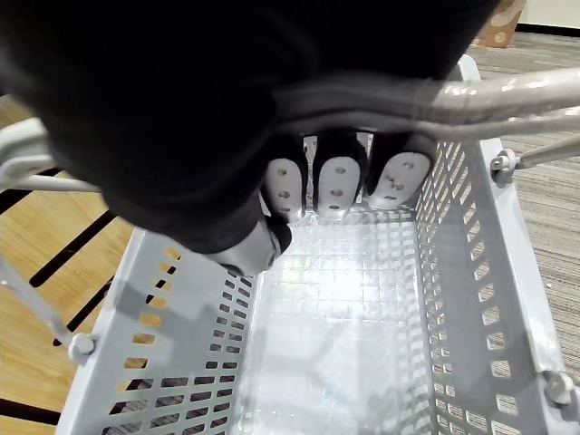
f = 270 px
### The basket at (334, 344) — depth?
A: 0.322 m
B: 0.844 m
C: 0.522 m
A

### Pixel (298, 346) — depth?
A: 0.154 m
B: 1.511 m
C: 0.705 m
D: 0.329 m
D

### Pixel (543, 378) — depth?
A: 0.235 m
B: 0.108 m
B

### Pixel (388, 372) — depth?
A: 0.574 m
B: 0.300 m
B

